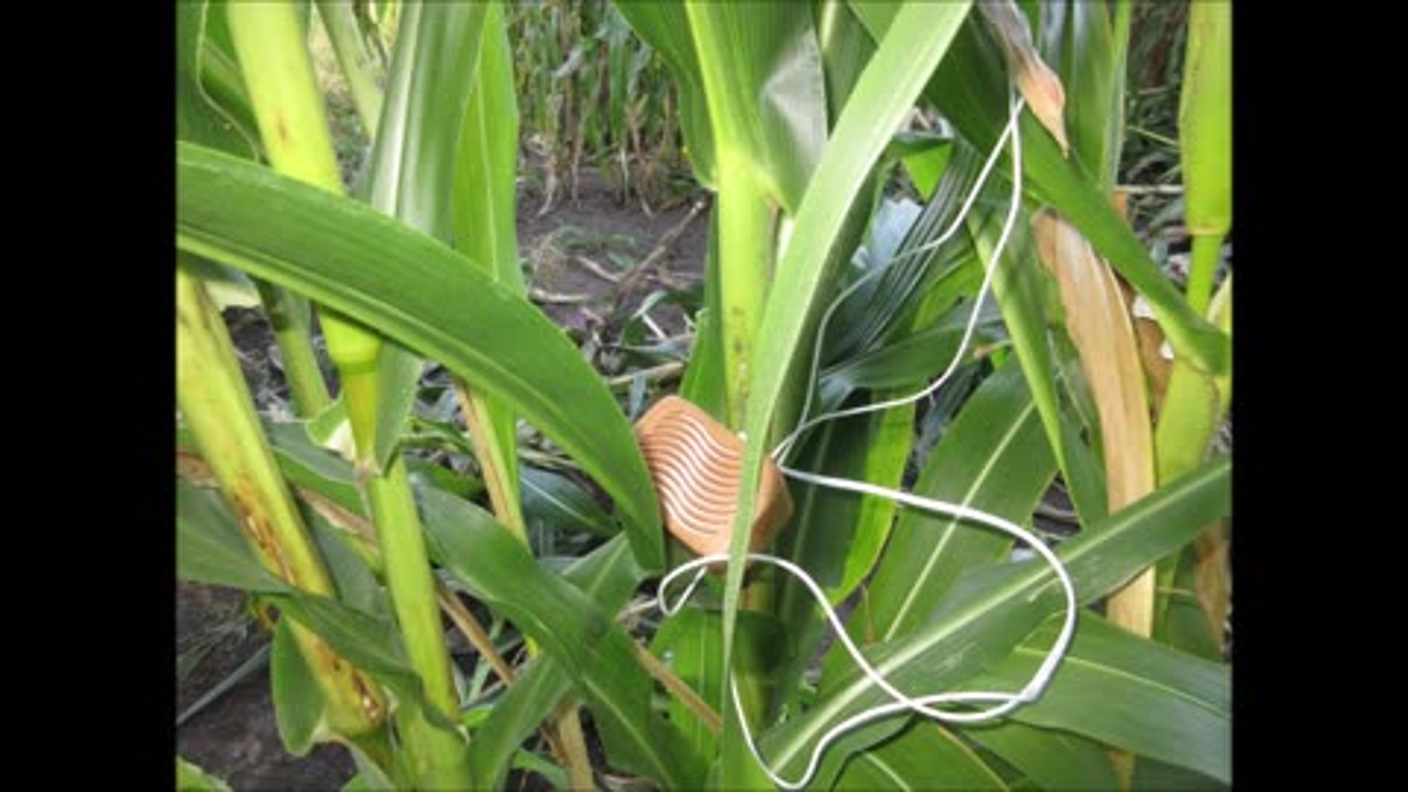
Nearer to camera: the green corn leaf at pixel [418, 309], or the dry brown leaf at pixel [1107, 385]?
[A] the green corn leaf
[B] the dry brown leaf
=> [A]
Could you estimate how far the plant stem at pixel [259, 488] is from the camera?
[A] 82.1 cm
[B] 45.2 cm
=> [A]
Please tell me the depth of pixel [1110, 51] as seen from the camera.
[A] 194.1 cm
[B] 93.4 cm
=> [B]
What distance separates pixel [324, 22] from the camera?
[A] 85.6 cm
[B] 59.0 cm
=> [A]
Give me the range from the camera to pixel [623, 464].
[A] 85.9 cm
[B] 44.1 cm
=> [A]
